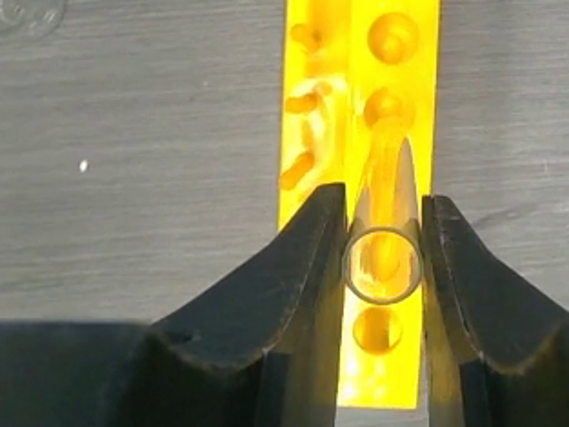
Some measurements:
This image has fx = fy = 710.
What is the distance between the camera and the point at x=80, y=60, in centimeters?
40.4 cm.
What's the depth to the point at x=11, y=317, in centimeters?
43.3 cm.
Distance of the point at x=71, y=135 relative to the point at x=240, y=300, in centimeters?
34.2 cm.
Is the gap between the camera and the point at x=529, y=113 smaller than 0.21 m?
No.
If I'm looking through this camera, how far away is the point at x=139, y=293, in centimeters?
42.2 cm.
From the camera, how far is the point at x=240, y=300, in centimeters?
9.2 cm.
